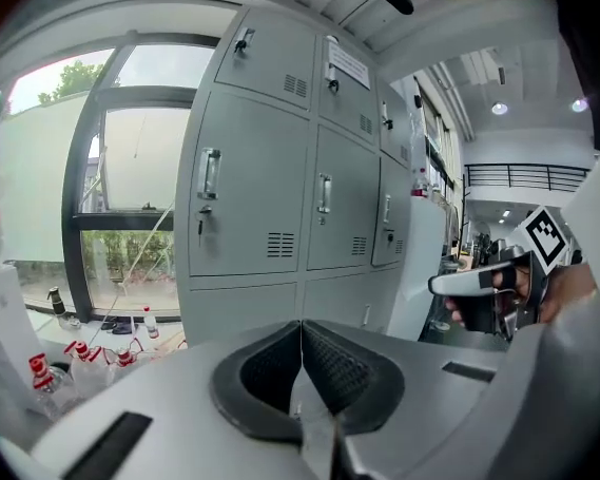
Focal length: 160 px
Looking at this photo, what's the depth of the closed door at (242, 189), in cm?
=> approximately 33 centimetres
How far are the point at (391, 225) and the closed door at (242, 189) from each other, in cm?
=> approximately 59 centimetres
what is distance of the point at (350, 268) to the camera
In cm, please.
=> approximately 53 centimetres
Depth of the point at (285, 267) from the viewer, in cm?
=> approximately 40 centimetres
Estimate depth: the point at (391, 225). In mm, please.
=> approximately 617 millimetres
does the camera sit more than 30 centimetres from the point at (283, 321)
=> yes
